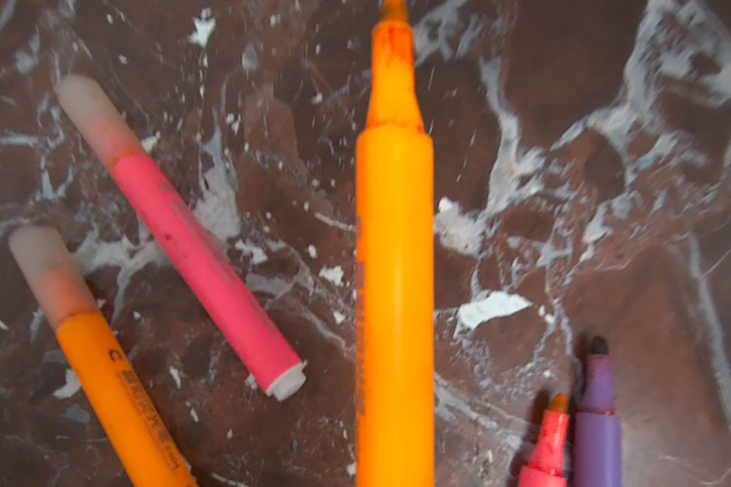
If a cloth were dragged sideways across the view toward the right, which would be the final one it met, the purple marker pen located at <596, 471> or the red-pink marker pen located at <259, 345>?
The purple marker pen
Would it be wrong to say the purple marker pen located at <596, 471> is in the left half of the picture?
Yes
Suppose someone exchanges the positions of the red-pink marker pen located at <259, 345> and the translucent pinkish-tan pen cap located at <52, 273>; where would the red-pink marker pen located at <259, 345> sit relative to the translucent pinkish-tan pen cap located at <52, 273> in the photo, right or left?
Left
